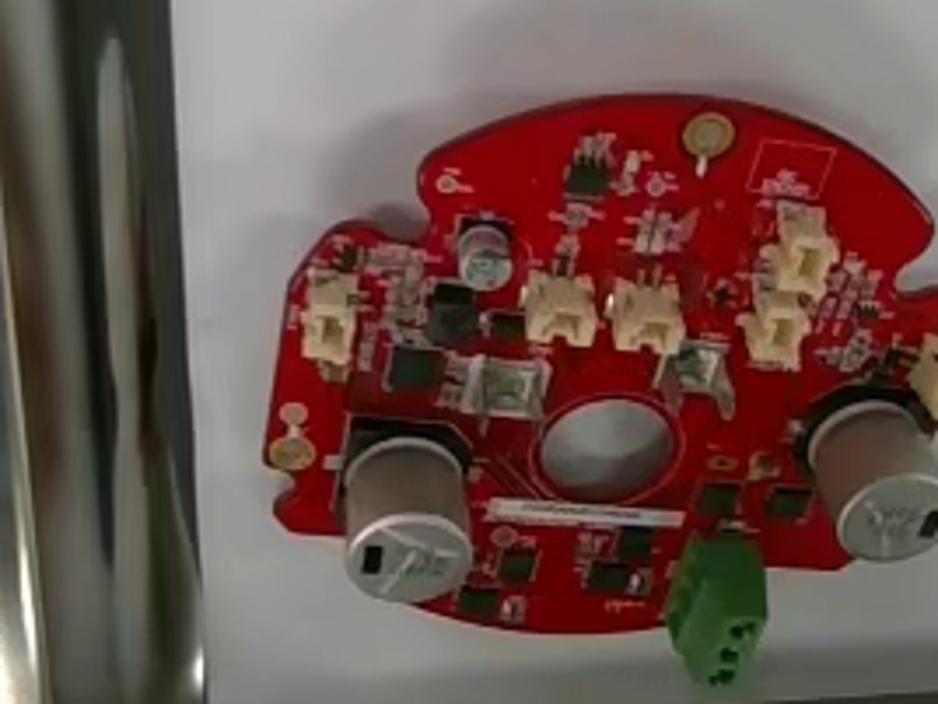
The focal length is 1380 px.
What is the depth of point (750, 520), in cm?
19.4
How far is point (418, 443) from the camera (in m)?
0.18
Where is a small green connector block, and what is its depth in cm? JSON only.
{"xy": [719, 607], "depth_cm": 18.7}
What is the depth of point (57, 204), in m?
0.15
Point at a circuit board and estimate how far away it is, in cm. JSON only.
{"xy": [729, 281], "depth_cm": 17.2}
